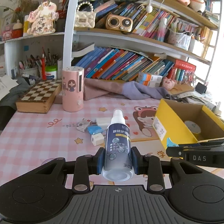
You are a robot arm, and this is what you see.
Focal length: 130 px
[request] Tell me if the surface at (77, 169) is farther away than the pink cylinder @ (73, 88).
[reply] No.
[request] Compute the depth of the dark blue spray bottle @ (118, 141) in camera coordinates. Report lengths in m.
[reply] It's 0.135 m away.
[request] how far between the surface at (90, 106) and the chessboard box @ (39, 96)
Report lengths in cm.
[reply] My estimate is 22.5 cm.
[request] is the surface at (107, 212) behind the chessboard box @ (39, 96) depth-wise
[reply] No.
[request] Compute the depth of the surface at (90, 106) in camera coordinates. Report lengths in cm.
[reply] I'd say 54.4 cm.
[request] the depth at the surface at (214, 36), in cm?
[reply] Depth: 61.4 cm.
